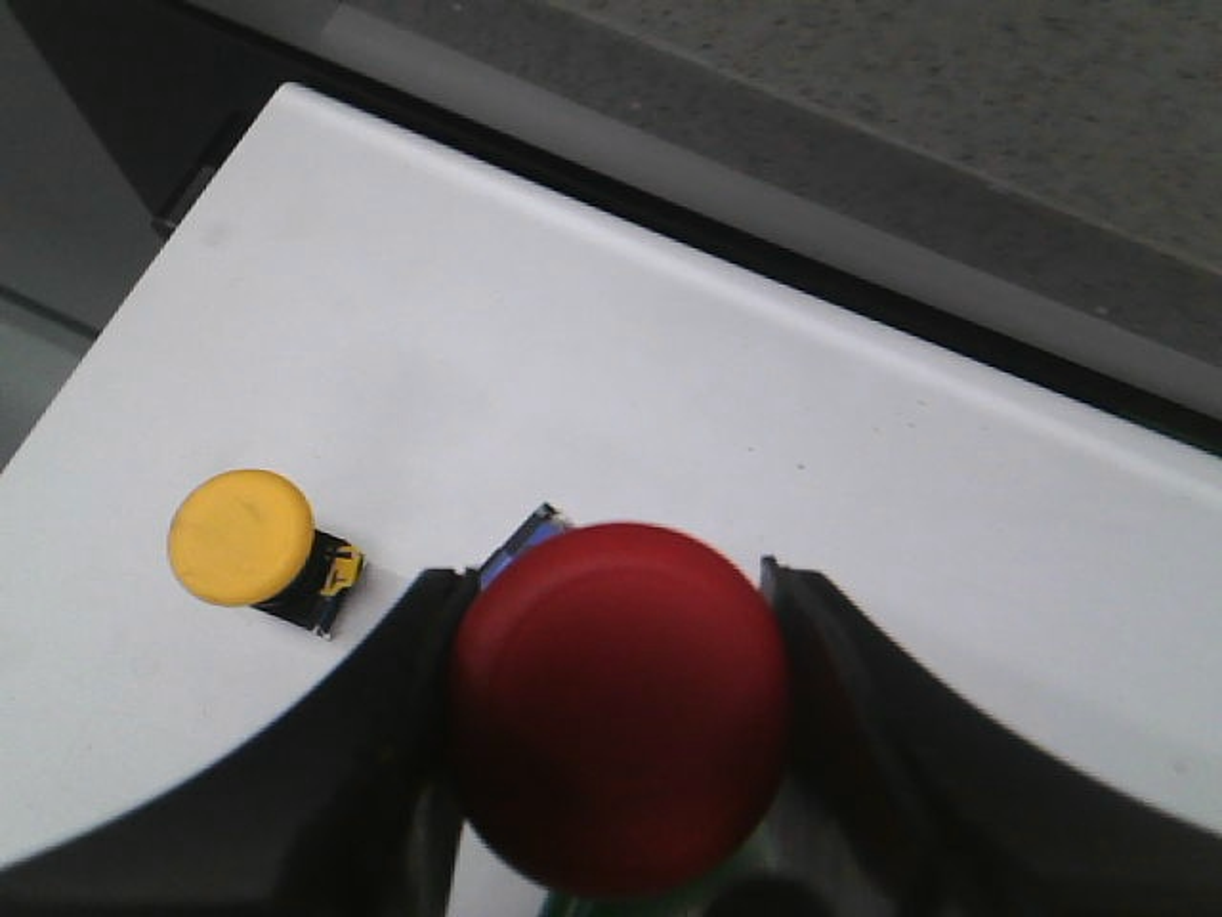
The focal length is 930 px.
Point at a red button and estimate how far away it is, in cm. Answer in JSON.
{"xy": [621, 688], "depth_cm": 10.0}
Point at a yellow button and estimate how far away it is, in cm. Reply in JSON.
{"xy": [243, 526], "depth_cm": 25.5}
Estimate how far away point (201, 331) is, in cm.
35.2
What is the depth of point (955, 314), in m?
0.359
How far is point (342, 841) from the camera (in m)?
0.068
